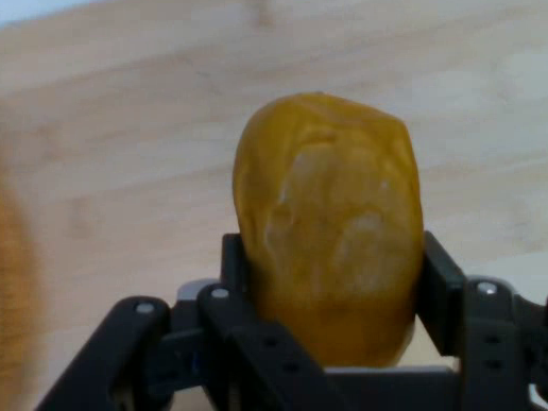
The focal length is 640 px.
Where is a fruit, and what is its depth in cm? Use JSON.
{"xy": [327, 195], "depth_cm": 15.3}
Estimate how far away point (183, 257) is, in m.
0.356
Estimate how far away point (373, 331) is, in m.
0.154
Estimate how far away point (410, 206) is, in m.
0.154
